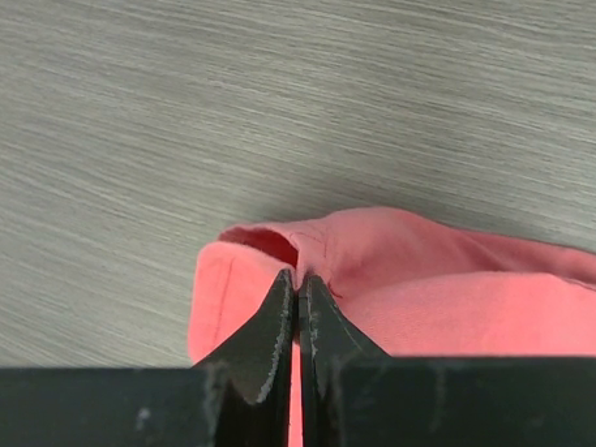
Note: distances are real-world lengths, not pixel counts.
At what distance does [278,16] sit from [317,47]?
0.032m

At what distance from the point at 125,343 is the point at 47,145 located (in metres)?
0.147

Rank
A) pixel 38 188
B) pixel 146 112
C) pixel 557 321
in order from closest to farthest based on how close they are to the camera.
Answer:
pixel 557 321 < pixel 146 112 < pixel 38 188

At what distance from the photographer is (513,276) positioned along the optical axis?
0.254m

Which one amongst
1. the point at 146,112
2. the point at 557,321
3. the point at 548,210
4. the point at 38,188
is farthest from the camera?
the point at 38,188

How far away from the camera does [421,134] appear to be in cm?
29.1

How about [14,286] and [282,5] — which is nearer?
[282,5]

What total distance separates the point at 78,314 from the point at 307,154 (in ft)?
0.639

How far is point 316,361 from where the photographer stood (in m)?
0.084

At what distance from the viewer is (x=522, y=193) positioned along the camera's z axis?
0.914ft

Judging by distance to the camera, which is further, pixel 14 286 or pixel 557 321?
pixel 14 286

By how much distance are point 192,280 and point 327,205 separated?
102mm

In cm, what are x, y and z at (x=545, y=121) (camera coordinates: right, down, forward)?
(13.5, -5.5, 27.4)

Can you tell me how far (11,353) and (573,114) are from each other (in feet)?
1.316

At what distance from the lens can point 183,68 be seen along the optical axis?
1.076 ft

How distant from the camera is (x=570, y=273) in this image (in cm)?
26.5

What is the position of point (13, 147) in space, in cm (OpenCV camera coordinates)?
(-20.1, -5.3, 36.4)

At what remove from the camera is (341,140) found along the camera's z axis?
304mm

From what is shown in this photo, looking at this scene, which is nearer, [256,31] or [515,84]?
[515,84]

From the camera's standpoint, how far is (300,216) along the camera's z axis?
313mm

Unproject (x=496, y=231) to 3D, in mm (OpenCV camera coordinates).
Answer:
(111, 4, 283)

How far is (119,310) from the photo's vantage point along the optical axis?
0.348 meters

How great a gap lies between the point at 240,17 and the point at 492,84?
6.13 inches
